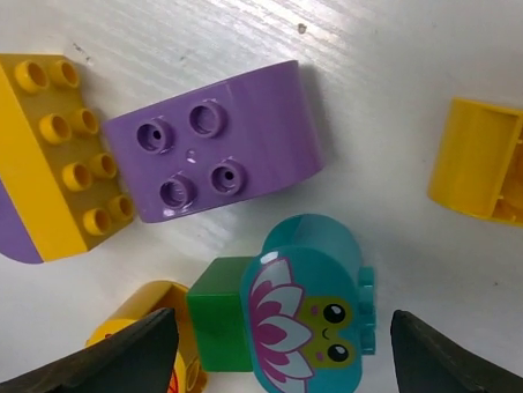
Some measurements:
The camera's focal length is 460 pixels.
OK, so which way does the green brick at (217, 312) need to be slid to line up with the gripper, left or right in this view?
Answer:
right
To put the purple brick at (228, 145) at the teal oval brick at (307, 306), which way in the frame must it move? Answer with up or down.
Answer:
down
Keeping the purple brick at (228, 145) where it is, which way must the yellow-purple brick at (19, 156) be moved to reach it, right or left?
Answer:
right
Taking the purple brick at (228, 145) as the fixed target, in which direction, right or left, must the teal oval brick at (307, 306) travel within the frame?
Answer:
left
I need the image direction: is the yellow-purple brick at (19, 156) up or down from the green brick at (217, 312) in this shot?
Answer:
up
